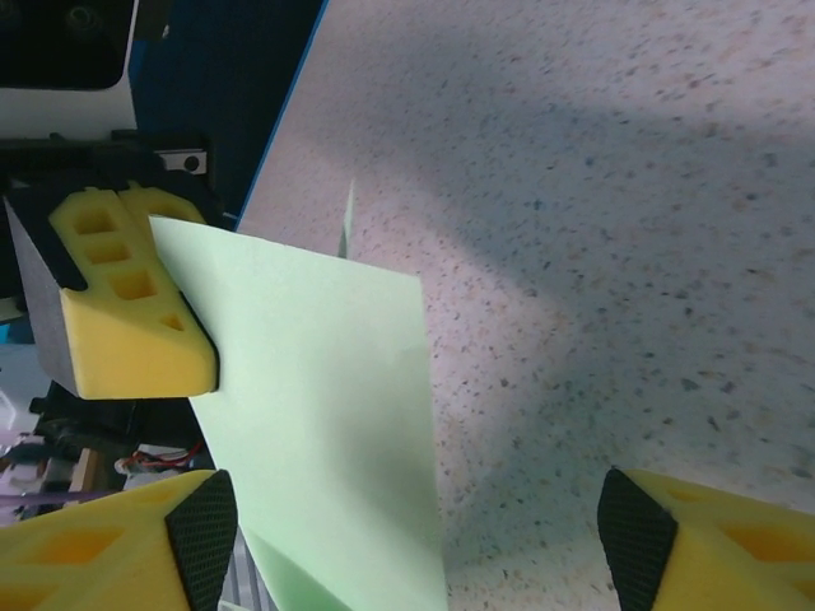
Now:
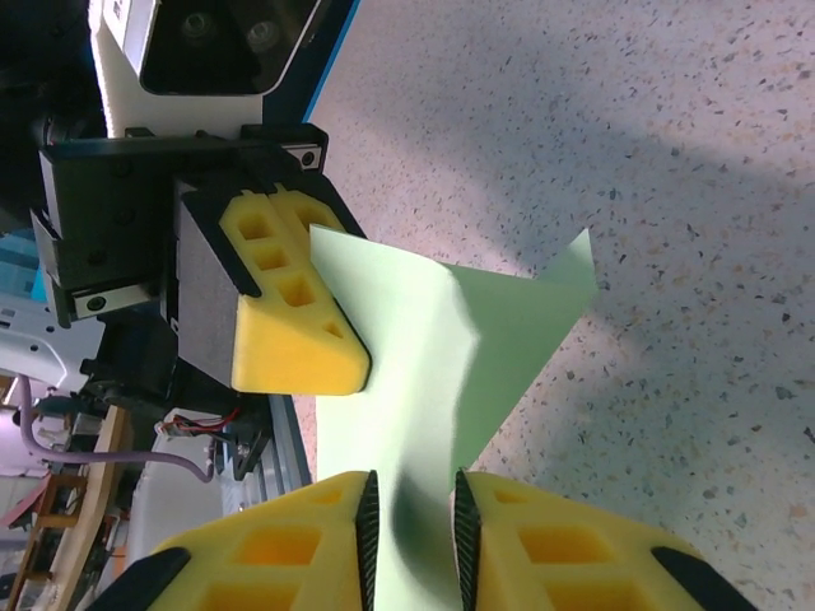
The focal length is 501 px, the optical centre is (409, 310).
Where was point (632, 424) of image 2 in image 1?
[560, 427]
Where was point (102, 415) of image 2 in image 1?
[75, 459]
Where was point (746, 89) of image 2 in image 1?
[646, 100]
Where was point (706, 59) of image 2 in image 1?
[612, 73]
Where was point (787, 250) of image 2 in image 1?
[687, 247]
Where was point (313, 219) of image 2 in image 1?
moved
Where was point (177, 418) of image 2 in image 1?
[139, 454]
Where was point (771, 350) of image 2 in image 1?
[677, 344]
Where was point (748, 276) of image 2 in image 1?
[655, 275]
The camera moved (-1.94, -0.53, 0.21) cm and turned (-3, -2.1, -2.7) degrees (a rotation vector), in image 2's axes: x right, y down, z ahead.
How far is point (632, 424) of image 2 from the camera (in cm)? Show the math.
In image 1: (560, 427)
Lens distortion: small
Corrected for the turn = (560, 427) rotated by (3, 2.1, 2.7) degrees = (573, 408)
Disparity in x = 573 − 632 = -59 px
Pixels from centre = 573 − 409 = 164 px
Depth = (focal length × move right − pixels from centre × move ahead) / disparity = (501 × (-1.94) − 164 × 0.21) / (-59) = (-971.94 − 34.44) / (-59) = -1006.38 / (-59) = 17.1 cm
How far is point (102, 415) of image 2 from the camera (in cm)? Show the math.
In image 1: (75, 459)
Lens distortion: small
Corrected for the turn = (75, 459) rotated by (3, 2.1, 2.7) degrees = (99, 413)
Disparity in x = 99 − 102 = -3 px, too small to triangulate
Estimated depth ≈ 202.1 cm
